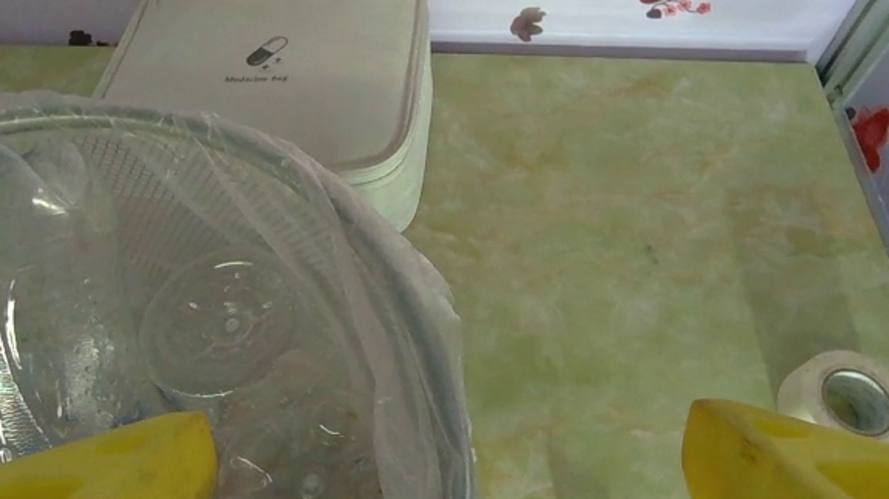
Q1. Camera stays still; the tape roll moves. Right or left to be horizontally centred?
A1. Left

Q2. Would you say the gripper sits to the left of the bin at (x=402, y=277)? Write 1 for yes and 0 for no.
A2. 0

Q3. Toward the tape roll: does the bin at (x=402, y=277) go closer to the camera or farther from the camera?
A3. Farther

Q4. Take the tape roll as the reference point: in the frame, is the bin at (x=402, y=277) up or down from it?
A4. Up

